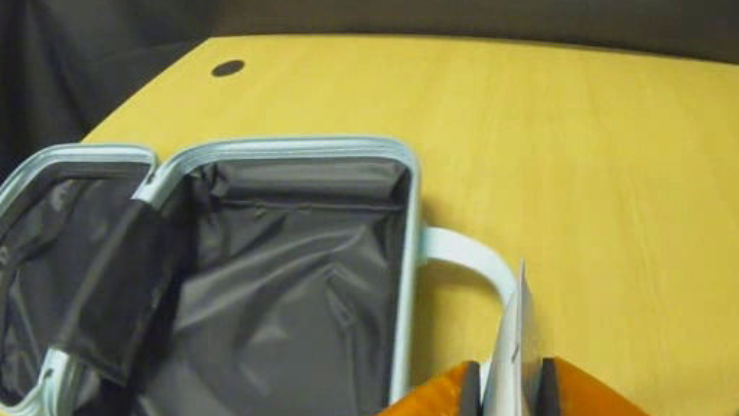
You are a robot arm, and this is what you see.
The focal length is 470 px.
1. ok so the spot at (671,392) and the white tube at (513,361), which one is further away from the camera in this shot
the spot at (671,392)
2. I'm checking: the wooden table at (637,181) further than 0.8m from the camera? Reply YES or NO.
NO
